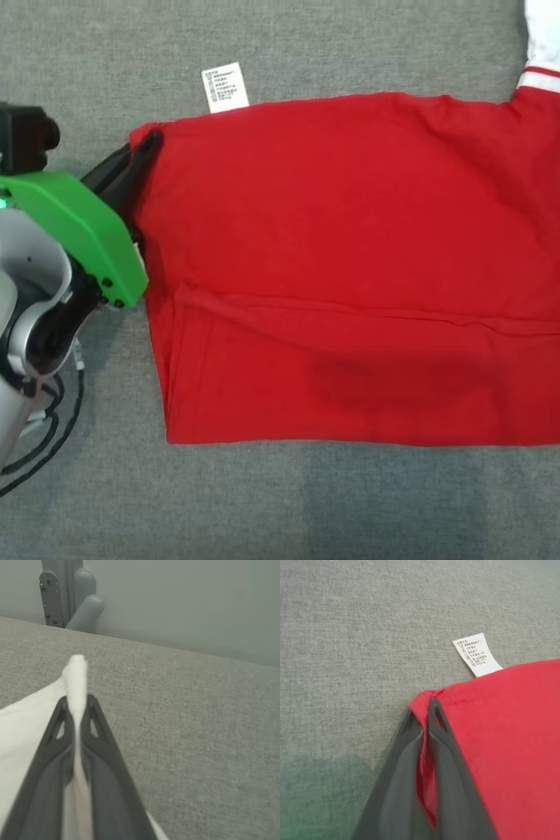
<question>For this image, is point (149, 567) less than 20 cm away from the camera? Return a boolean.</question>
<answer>false</answer>
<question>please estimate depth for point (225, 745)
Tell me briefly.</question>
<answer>15.3 cm.</answer>
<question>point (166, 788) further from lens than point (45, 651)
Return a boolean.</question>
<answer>false</answer>
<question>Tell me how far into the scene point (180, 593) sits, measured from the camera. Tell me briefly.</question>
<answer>I'd estimate 41.9 cm.</answer>
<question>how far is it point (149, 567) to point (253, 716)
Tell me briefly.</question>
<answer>30.1 cm or so.</answer>
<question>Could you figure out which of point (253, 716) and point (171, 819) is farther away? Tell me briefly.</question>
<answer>I'd go with point (253, 716).</answer>
